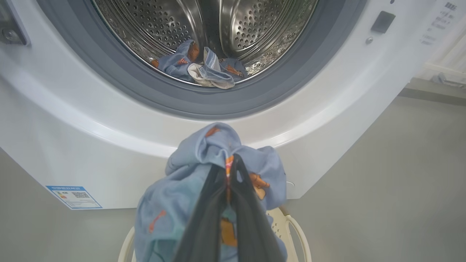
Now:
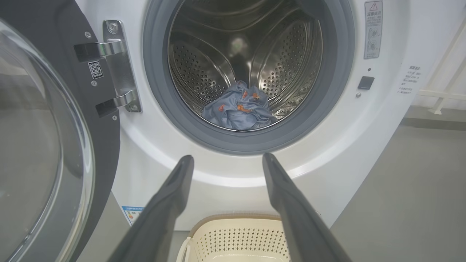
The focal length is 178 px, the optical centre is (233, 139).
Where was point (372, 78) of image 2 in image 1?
[392, 17]
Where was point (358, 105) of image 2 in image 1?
[366, 54]
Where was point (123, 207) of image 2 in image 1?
[48, 187]
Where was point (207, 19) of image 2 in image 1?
out of view
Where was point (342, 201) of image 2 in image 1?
[318, 172]
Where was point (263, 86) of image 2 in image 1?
[237, 29]
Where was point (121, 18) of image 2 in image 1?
out of view
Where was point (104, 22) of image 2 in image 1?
out of view
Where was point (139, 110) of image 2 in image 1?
[23, 42]
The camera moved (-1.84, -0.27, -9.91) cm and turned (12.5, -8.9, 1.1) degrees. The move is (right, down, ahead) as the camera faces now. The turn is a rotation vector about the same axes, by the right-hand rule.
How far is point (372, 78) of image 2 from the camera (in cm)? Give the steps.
Match in image 1: (392, 17)
Lens distortion: too large to triangulate
Depth by eye: about 29.2 cm
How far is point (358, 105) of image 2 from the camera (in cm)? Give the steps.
Match in image 1: (366, 54)
Lens distortion: small
With the camera's turn undone = (366, 54) rotated by (-12.5, 8.9, -1.1) degrees = (399, 87)
Shift in x = 399 - 358 = 41 px
Pixels from centre = 399 - 233 = 166 px
Depth = (focal length * move right - pixels from centre * move ahead) / shift = (178 * (-1.84) - 166 * (-9.91)) / 41 = (-327.52 - (-1645.06)) / 41 = 1317.54 / 41 = 32.1 cm
